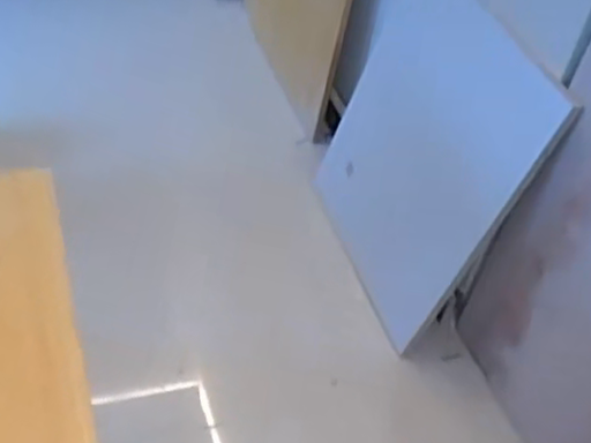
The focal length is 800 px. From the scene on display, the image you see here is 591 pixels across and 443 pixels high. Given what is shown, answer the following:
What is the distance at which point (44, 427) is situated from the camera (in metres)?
0.629

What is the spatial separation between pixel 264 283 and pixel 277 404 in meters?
0.370

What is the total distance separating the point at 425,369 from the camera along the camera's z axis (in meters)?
1.768

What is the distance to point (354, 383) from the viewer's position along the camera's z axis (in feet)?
5.761

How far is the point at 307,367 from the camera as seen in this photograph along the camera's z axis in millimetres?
1801

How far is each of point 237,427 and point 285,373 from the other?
191mm

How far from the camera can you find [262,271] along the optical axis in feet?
7.092

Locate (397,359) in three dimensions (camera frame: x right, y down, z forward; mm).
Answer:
(207, 291, 1757)

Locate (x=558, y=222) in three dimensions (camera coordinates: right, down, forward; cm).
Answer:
(43.1, -0.1, 143.8)

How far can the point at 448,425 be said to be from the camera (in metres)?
1.788

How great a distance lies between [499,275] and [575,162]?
32.2cm

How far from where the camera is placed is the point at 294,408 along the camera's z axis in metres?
1.813

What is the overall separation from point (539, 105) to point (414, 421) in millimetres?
742

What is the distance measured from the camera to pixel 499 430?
1781mm

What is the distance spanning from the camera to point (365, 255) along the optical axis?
5.997ft

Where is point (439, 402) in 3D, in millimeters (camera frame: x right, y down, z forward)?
(293, 380, 1770)
